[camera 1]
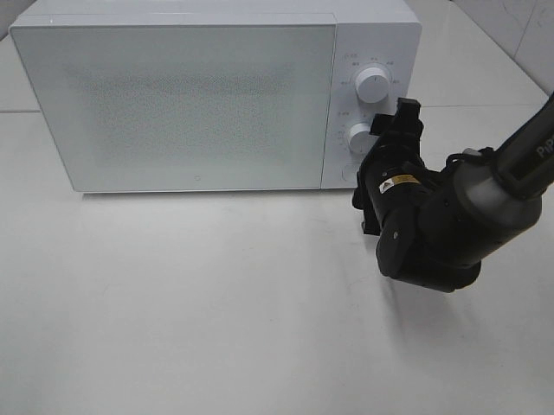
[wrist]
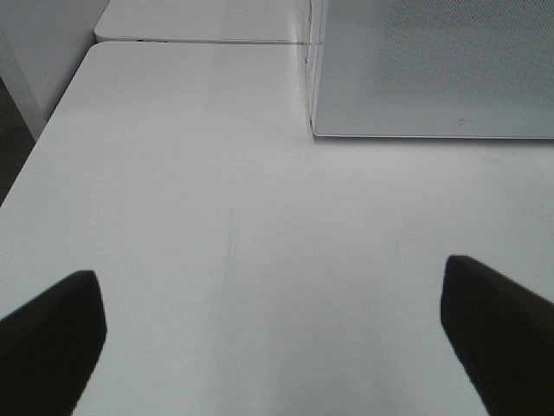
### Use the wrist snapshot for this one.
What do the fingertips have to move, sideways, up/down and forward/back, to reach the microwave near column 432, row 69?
17.7 centimetres to the right, 2.7 centimetres up and 38.2 centimetres forward, gripper frame.

